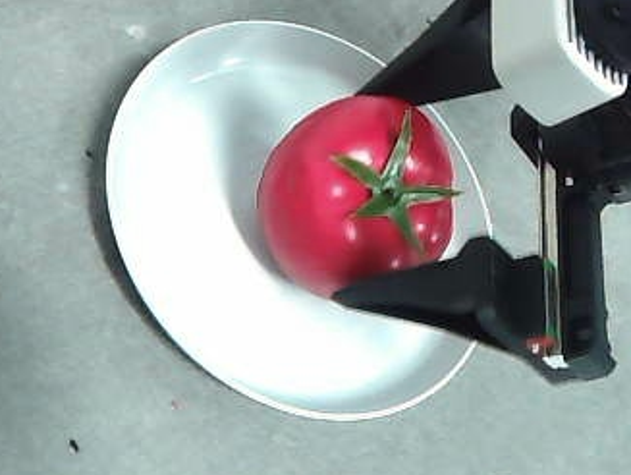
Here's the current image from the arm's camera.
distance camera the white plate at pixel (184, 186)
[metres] 0.376m.
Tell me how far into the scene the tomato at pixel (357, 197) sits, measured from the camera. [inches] 13.4in.
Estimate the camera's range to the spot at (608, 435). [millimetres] 436mm.
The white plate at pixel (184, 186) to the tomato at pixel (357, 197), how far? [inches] 3.2in.
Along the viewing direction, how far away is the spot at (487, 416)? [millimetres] 408mm.
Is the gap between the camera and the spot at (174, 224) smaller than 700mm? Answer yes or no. Yes.
